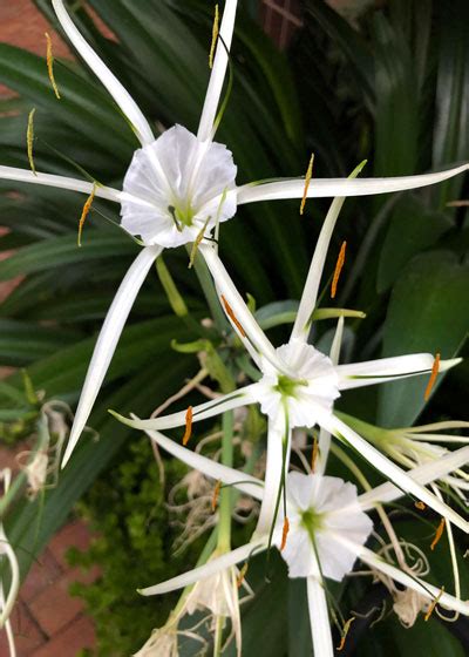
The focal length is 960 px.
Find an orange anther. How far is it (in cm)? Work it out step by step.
Position in the image: (51, 66)
Edge pixels: (46, 32), (58, 99)
Size in the image = sqrt((58 - 46)**2 + (99 - 32)**2) = 68 px
Physical size ~ 2.3 cm
Distance from the camera = focal length * physical size / size in the image = 960 * 2.3 / 68 = 32.5 cm
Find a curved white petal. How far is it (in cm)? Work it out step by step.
Position in the image: (109, 340)
Edge pixels: (62, 467), (147, 246)
Size in the image = sqrt((147 - 62)**2 + (467 - 246)**2) = 237 px
Physical size ~ 7.9 cm
Distance from the camera = focal length * physical size / size in the image = 960 * 7.9 / 237 = 32.0 cm
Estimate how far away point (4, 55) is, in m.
0.477
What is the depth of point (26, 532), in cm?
44.8
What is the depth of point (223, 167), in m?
0.328
